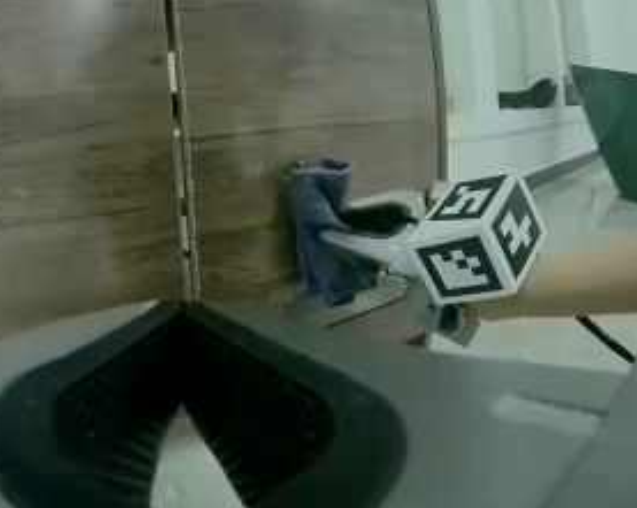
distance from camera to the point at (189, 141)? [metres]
0.289 metres
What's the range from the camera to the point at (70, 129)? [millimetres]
221 millimetres
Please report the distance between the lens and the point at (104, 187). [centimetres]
25.7 centimetres
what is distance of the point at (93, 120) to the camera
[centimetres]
23.1 centimetres
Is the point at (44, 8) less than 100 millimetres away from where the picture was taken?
no
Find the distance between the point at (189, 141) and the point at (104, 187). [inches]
3.5 inches
